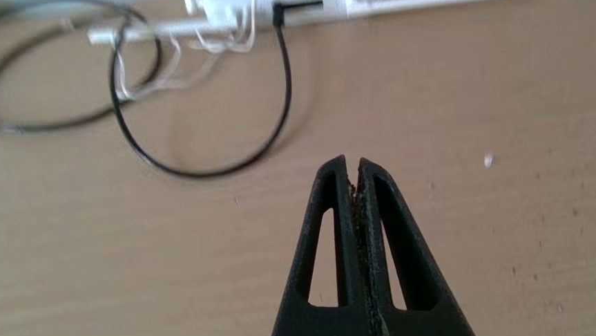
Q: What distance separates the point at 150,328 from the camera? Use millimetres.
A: ~310mm
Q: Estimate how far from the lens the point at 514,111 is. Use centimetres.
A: ~37.6cm
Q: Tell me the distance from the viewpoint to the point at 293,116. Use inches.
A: ~16.2in
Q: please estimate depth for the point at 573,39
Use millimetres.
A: ~419mm
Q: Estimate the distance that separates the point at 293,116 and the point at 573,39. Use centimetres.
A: ~27.4cm
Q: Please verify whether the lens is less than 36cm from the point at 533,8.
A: no
